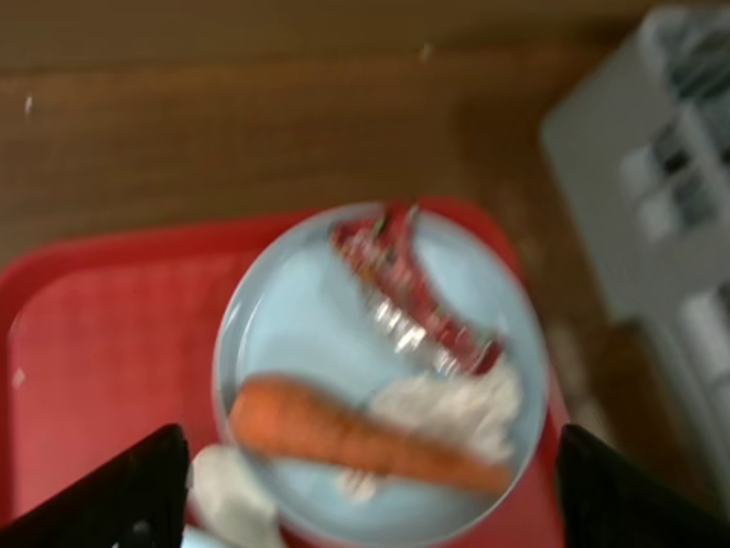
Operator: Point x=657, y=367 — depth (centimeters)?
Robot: About 29.8 centimeters
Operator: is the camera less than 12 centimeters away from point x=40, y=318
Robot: No
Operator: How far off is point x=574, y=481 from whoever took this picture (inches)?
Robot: About 3.4 inches
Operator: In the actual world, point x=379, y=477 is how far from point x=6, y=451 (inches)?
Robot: About 6.7 inches
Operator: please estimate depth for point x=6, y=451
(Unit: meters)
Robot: About 0.222 meters
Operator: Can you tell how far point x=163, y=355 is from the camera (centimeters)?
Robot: About 24.9 centimeters
